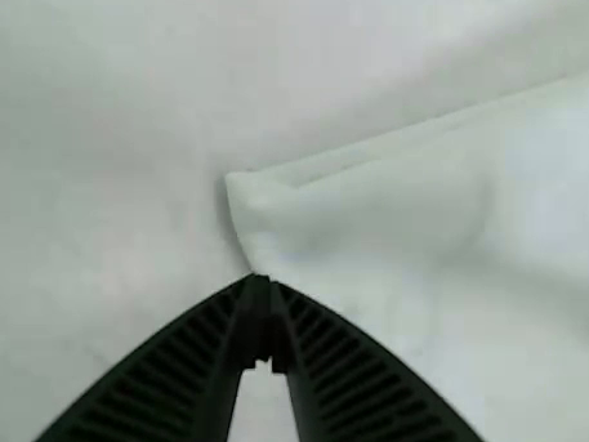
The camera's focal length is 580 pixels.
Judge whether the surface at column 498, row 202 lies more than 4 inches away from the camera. yes
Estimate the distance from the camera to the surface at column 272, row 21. about 5.9 inches
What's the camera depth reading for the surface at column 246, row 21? about 5.9 inches
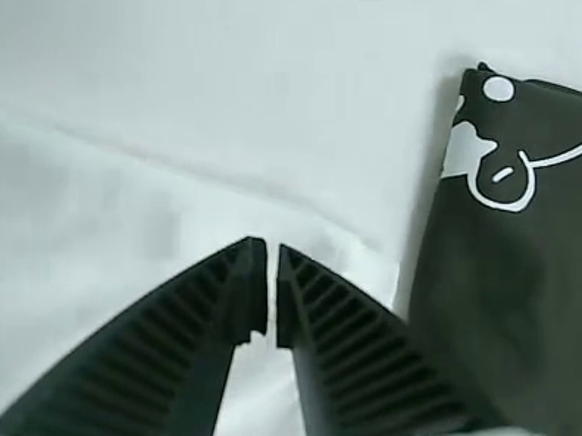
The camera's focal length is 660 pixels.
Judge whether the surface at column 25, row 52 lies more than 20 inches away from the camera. no
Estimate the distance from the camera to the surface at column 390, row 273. about 10.5 inches
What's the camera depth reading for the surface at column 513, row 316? about 9.6 inches
